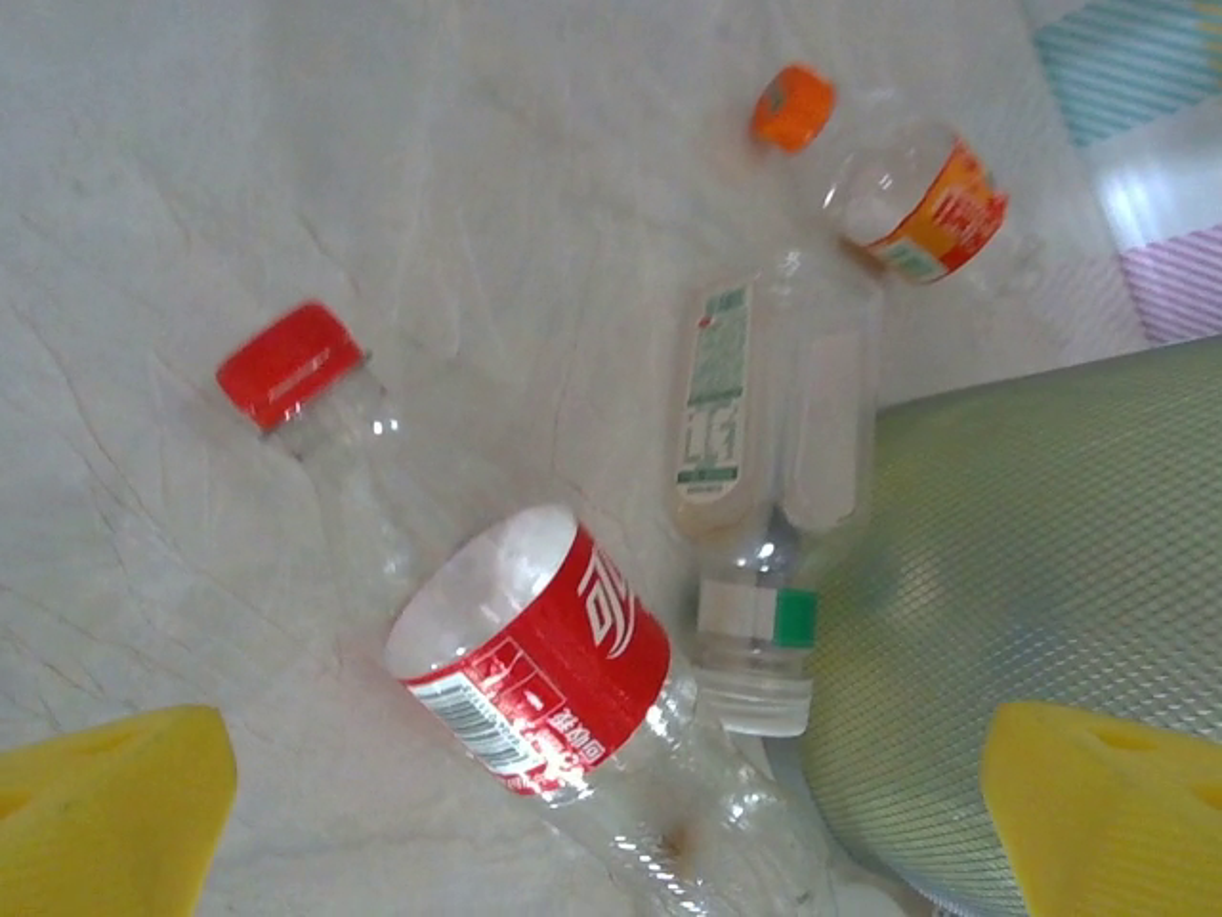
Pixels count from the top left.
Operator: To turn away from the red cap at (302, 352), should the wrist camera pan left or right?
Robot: right
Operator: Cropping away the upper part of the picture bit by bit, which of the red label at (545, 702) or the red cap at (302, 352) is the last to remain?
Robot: the red label
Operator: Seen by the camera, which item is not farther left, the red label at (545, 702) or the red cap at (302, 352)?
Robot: the red label
